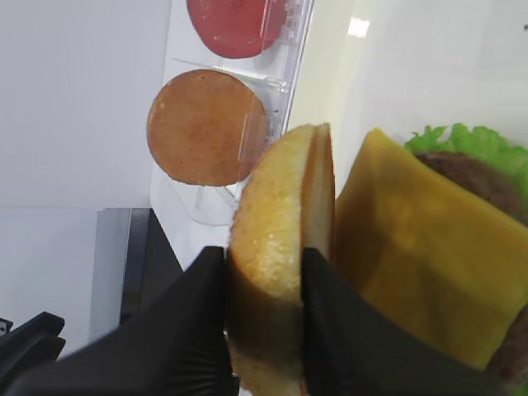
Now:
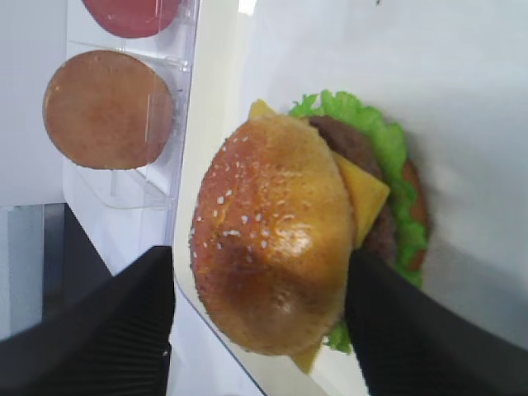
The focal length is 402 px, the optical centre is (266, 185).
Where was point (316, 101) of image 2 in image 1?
[444, 134]
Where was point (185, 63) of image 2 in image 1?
[283, 84]
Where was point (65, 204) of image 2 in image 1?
[150, 209]
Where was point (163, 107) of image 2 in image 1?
[258, 127]
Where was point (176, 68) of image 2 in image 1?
[274, 88]
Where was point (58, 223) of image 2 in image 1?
[142, 226]
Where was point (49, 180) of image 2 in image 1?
[138, 186]
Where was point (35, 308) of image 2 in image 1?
[114, 305]
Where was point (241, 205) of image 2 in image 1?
moved
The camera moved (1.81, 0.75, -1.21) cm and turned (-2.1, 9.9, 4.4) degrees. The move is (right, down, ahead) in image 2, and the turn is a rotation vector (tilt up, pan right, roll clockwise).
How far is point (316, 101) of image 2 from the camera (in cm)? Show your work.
Same point in image 1: (444, 134)
Lens distortion: small
With the camera's turn undone = (444, 134) rotated by (2.1, -9.9, -4.4) degrees = (362, 112)
Shift in x = 362 - 316 = 46 px
Pixels from centre = 362 - 266 = 96 px
Depth = (focal length * move right - pixels from centre * move ahead) / shift = (402 * 1.81 - 96 * (-1.21)) / 46 = (727.62 - (-116.16)) / 46 = 843.78 / 46 = 18.3 cm
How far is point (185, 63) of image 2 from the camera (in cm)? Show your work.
Same point in image 1: (283, 84)
Lens distortion: small
With the camera's turn undone = (283, 84) rotated by (2.1, -9.9, -4.4) degrees = (205, 69)
Shift in x = 205 - 185 = 20 px
Pixels from centre = 205 - 266 = -61 px
Depth = (focal length * move right - pixels from centre * move ahead) / shift = (402 * 1.81 - (-61) * (-1.21)) / 20 = (727.62 - 73.81) / 20 = 653.81 / 20 = 32.7 cm
